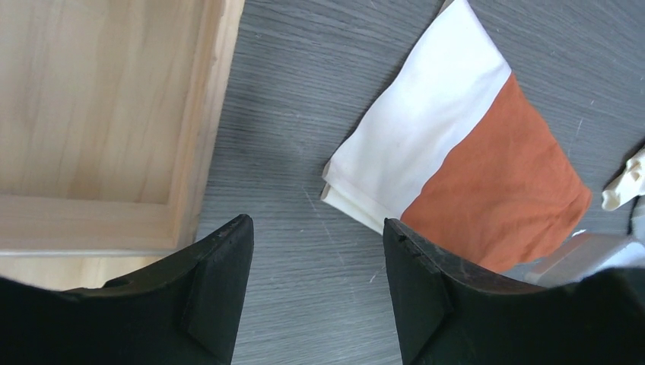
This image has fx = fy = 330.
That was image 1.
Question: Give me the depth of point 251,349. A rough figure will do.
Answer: 22 cm

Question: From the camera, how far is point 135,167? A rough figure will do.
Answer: 15 cm

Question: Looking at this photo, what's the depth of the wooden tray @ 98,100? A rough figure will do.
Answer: 13 cm

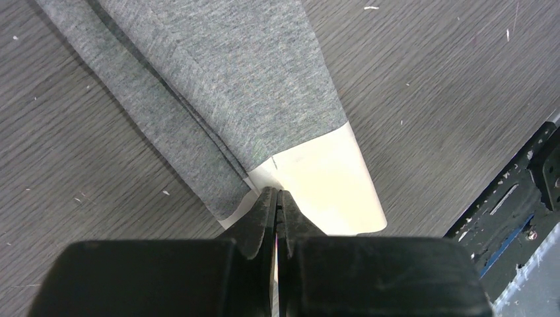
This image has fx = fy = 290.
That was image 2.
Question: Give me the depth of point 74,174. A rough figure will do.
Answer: 12 cm

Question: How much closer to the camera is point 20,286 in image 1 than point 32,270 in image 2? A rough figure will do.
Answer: 8 cm

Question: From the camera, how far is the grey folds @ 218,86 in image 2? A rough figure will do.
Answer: 12 cm

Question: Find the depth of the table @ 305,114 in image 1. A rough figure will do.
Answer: 18 cm

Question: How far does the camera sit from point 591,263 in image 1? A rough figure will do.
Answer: 13 cm

